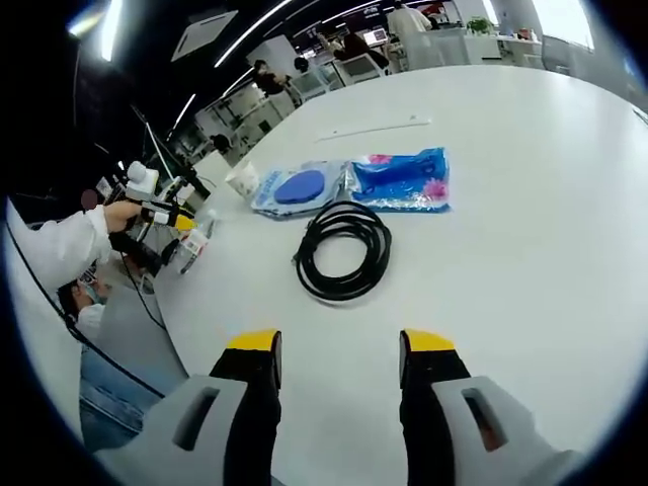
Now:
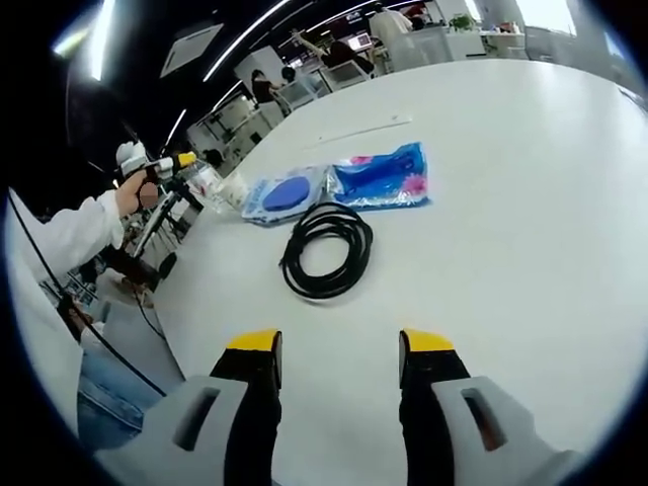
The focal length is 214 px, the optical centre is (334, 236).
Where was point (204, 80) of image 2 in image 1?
[215, 66]
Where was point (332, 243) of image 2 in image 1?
[349, 243]
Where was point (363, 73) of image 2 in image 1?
[378, 68]
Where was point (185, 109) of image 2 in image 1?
[195, 94]
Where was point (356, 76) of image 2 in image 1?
[370, 70]
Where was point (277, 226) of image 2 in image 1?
[290, 220]
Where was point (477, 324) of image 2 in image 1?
[490, 335]
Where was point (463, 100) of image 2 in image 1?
[482, 106]
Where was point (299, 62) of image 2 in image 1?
[312, 53]
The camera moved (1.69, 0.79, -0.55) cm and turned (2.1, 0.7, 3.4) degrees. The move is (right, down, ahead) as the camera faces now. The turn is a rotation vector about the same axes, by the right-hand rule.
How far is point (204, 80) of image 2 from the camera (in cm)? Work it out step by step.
In image 1: (215, 66)
Lens distortion: too large to triangulate
Depth by eye ≈ 337.8 cm
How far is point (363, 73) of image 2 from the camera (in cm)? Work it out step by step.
In image 1: (378, 68)
Lens distortion: too large to triangulate
Depth by eye ≈ 198.6 cm
